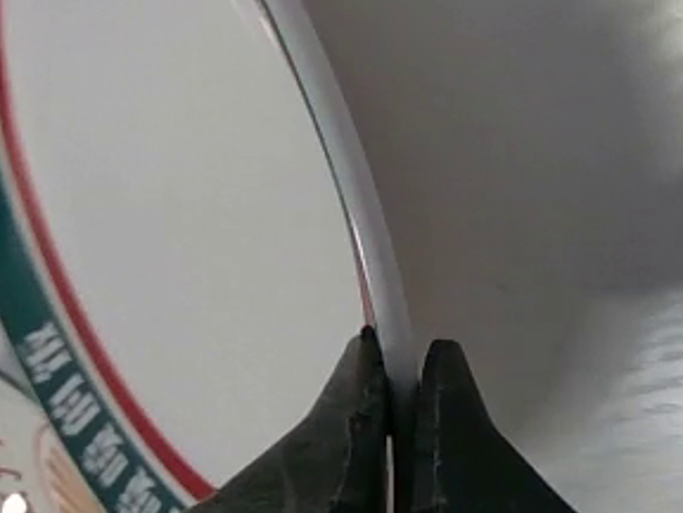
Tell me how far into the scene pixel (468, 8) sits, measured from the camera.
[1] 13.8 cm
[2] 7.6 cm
1
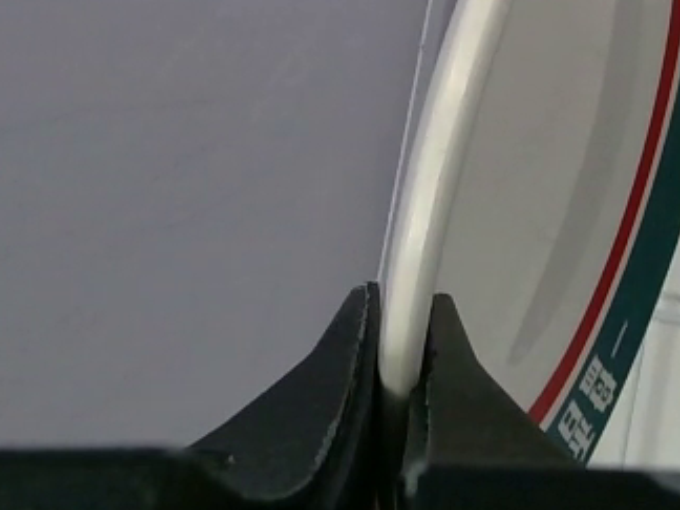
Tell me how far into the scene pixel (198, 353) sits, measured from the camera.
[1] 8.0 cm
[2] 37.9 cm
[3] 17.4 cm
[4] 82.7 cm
2
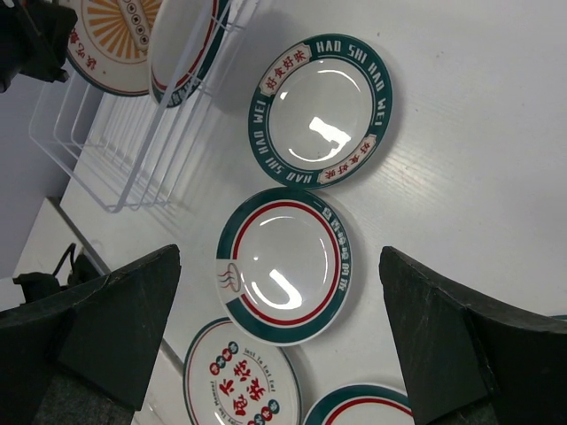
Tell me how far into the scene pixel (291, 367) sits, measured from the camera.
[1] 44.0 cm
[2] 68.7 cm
1
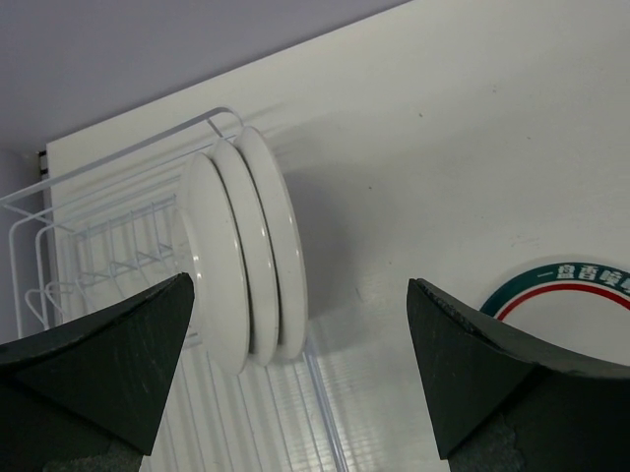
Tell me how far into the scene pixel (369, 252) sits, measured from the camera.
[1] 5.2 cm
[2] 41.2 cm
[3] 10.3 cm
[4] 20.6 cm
2
